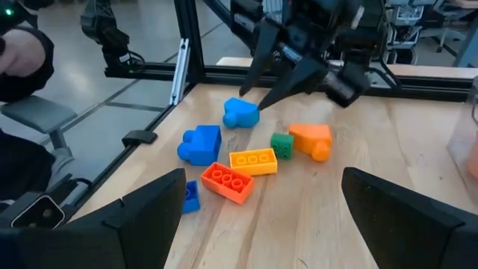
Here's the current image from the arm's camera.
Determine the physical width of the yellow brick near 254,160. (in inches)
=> about 1.5 inches
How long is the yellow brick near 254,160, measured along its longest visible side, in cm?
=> about 6.7 centimeters
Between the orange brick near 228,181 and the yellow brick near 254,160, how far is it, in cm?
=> about 5.5 centimeters
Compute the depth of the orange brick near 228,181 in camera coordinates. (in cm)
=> about 30.8 centimeters
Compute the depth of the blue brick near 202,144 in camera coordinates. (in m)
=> about 0.356 meters
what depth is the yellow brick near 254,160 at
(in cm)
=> about 34.2 centimeters
